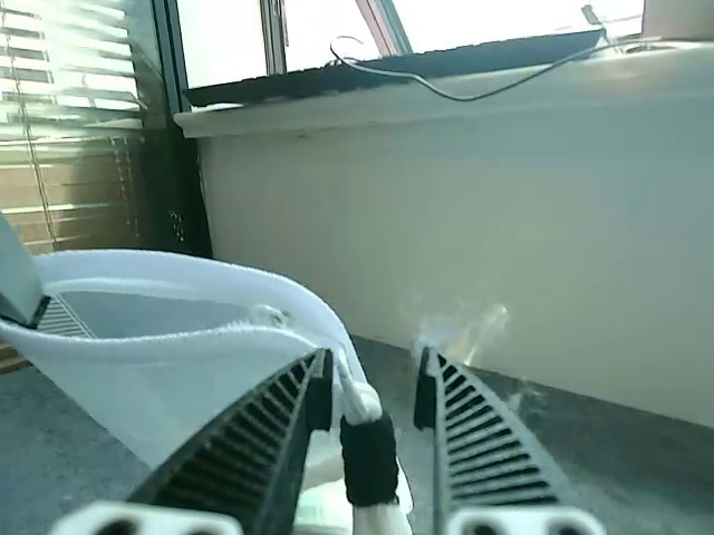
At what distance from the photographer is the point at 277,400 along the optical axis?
0.348 ft

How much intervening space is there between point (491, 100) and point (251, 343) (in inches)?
11.45

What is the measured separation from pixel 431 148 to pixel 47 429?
410 millimetres

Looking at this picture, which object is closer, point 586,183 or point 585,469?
point 585,469

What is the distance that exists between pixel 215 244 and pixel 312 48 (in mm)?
374

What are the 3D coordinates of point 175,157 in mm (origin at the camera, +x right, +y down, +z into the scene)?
(-260, -148, 677)

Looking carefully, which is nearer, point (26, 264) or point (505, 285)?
point (26, 264)

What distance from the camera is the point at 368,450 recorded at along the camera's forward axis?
12.1cm

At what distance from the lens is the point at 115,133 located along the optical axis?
0.643m

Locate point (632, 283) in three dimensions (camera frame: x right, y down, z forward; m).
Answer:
(0.196, 0.012, 0.378)

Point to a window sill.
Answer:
(445, 83)

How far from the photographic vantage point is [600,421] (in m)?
0.384

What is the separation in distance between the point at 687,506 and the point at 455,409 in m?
0.280

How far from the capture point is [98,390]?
16.3cm

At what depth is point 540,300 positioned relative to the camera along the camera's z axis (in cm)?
42.7

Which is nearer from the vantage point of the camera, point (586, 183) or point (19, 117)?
point (586, 183)

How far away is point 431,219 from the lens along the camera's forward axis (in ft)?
1.566

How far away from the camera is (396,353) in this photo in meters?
0.520
